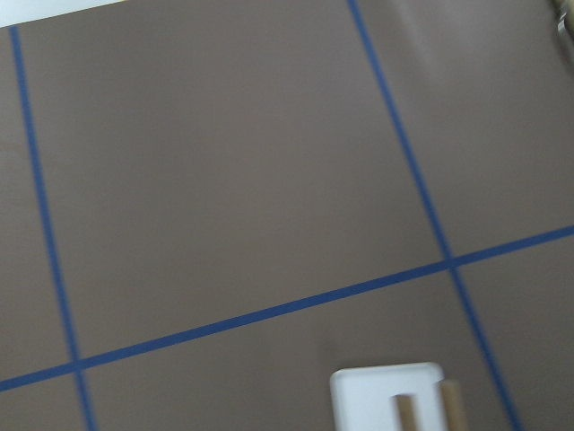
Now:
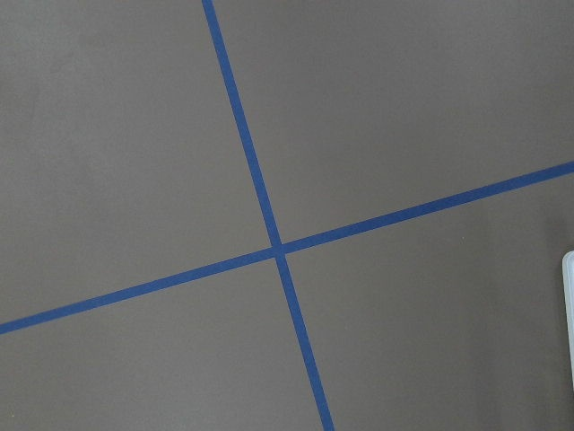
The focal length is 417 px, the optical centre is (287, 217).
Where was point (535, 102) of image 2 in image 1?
[486, 136]
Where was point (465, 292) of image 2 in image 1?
[428, 317]
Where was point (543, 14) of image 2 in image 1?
[490, 54]
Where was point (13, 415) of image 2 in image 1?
out of view
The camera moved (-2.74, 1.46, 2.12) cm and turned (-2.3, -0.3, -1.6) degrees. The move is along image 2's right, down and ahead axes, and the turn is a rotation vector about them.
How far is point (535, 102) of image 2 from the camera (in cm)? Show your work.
Match in image 1: (486, 136)
Lens distortion: small
With the camera's turn undone = (486, 136) rotated by (2.3, 0.3, 1.6) degrees = (493, 124)
Disparity in x = 493 − 535 = -42 px
Pixels from centre = 493 − 287 = 206 px
Depth = (focal length × move right − pixels from centre × move ahead) ÷ disparity = (417 × (-2.74) − 206 × 2.12) ÷ (-42) = (-1142.58 − 436.72) ÷ (-42) = -1579.3 ÷ (-42) = 37.6 cm
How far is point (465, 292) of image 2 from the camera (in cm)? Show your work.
Match in image 1: (428, 317)
Lens distortion: small
With the camera's turn undone = (428, 317) rotated by (2.3, 0.3, 1.6) degrees = (427, 304)
Disparity in x = 427 − 465 = -38 px
Pixels from centre = 427 − 287 = 140 px
Depth = (focal length × move right − pixels from centre × move ahead) ÷ disparity = (417 × (-2.74) − 140 × 2.12) ÷ (-38) = (-1142.58 − 296.8) ÷ (-38) = -1439.38 ÷ (-38) = 37.9 cm
